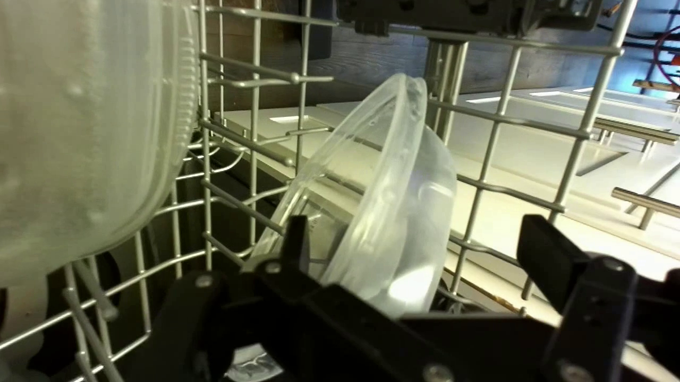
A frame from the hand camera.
Query: what is distance of the spot at pixel column 622, row 213 to the camera
A) 0.215 metres B) 0.103 metres C) 0.449 metres
Result: C
Query: Tell which is farther away: the spot at pixel column 468, row 236 or the spot at pixel column 92, row 162.
A) the spot at pixel column 92, row 162 B) the spot at pixel column 468, row 236
Result: B
Query: Which sits in front relative to the camera, the spot at pixel column 609, row 335 or the spot at pixel column 188, row 284?
A) the spot at pixel column 188, row 284 B) the spot at pixel column 609, row 335
Result: B
Query: Judge whether the spot at pixel column 170, row 356 lies more than 0.035 metres away from the camera.
A) No B) Yes
Result: B
Query: What depth does the camera see the spot at pixel column 542, row 332 at?
A) 0.092 metres B) 0.142 metres
Result: A
